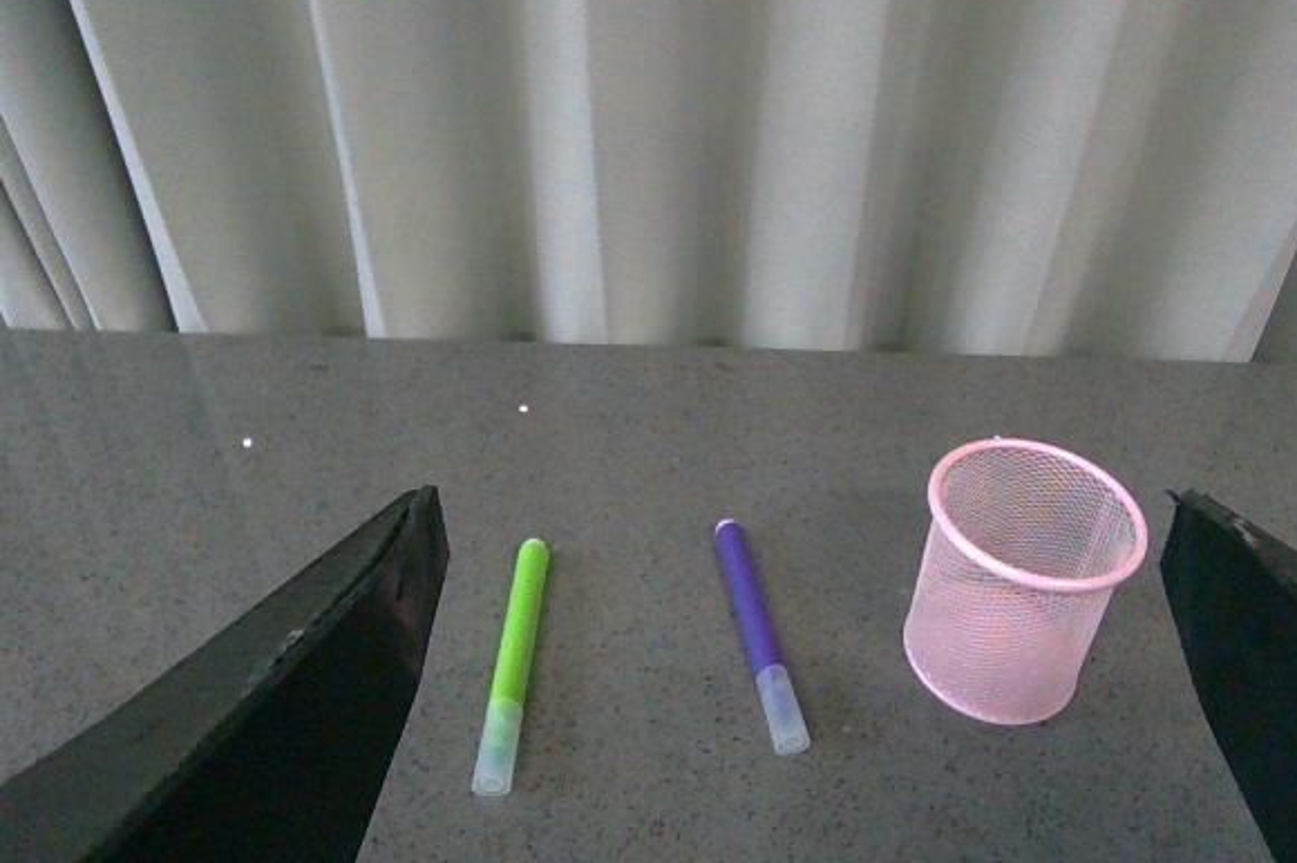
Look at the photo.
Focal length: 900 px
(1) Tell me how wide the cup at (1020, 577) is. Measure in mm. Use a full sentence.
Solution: Edge to edge, the cup at (1020, 577) spans 75 mm.
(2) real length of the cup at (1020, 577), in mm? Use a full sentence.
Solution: The estimated length of the cup at (1020, 577) is 124 mm.
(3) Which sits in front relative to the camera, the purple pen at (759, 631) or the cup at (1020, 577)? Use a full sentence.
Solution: Comparing the purple pen at (759, 631) with the cup at (1020, 577), the nearer to the camera is the cup.
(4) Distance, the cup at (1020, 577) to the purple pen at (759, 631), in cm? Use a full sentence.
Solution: The vector from the cup at (1020, 577) to the purple pen at (759, 631) has a length of 13.3 cm.
